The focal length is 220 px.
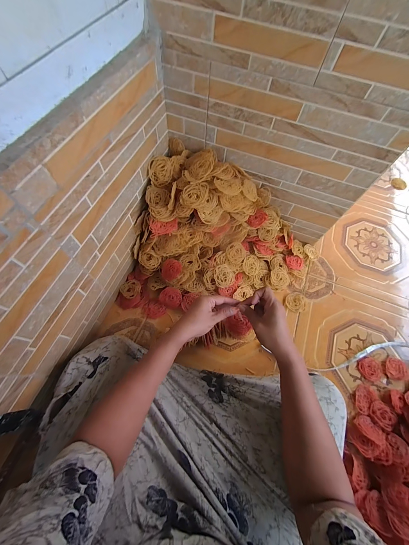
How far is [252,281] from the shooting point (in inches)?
25.47

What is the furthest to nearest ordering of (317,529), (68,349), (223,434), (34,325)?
(68,349) → (223,434) → (34,325) → (317,529)

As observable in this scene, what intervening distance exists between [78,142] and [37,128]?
0.052 meters

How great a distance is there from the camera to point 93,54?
12.34 inches

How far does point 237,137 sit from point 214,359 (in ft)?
1.780

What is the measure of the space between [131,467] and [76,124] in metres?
0.520

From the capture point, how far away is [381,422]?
1.677 feet

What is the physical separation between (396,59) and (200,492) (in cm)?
73.1

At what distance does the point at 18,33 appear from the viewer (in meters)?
0.225

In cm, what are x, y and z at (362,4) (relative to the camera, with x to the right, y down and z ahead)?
(21.5, -36.6, 30.0)

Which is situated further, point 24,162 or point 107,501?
point 107,501

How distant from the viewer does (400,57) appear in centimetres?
32.6

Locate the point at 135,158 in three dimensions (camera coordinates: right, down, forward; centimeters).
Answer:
(-14.7, -24.4, 46.9)

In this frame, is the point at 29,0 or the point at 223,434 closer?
the point at 29,0

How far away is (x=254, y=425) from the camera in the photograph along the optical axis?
0.404 meters

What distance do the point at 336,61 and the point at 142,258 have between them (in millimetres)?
546

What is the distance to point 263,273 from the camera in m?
0.654

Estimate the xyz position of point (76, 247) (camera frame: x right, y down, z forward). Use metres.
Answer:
(-0.226, -0.044, 0.388)

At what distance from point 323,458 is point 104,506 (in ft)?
1.011

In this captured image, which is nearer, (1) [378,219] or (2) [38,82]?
(2) [38,82]

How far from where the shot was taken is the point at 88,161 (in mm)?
345

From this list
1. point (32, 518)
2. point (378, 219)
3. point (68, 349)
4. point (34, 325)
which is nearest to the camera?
point (32, 518)

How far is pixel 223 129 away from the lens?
20.05 inches
